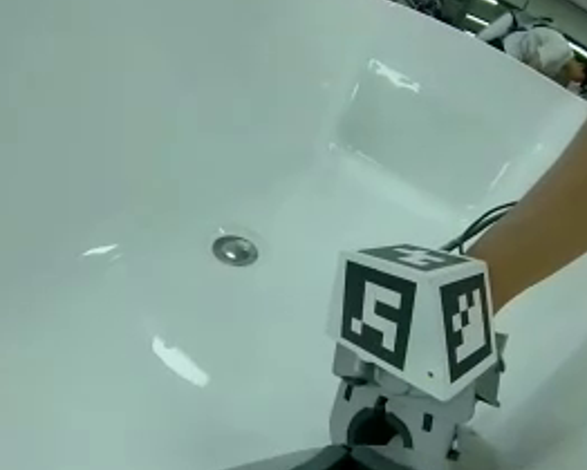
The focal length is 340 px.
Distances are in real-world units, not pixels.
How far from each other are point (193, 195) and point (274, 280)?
19.0 cm

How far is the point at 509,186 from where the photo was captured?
811 millimetres

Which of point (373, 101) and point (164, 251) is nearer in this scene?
point (164, 251)

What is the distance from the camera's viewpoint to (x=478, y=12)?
4.57 meters

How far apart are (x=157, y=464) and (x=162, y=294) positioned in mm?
205

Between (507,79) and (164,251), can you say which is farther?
(507,79)

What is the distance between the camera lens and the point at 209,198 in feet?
1.88

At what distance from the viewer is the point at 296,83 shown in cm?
69.4

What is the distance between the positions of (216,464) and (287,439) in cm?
7.7

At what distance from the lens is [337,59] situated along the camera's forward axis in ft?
2.64

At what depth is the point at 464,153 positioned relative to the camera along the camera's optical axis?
2.812 ft

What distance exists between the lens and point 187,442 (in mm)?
284

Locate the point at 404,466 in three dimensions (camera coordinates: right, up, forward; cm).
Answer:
(2.9, -6.4, 7.7)

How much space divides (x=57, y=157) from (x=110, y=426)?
0.911ft

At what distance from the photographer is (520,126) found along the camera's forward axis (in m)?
0.79

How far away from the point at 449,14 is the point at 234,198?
6.04 metres

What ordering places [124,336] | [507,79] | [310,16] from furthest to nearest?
[507,79] > [310,16] > [124,336]

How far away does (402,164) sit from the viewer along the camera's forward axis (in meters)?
0.92

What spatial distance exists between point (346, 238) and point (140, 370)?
0.43m

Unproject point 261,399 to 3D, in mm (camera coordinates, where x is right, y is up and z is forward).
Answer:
(-39, -177, 342)

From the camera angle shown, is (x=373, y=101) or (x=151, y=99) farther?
(x=373, y=101)

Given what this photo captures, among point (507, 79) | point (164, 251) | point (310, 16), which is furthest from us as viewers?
point (507, 79)

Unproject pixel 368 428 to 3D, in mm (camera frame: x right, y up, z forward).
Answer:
(54, -147, 225)
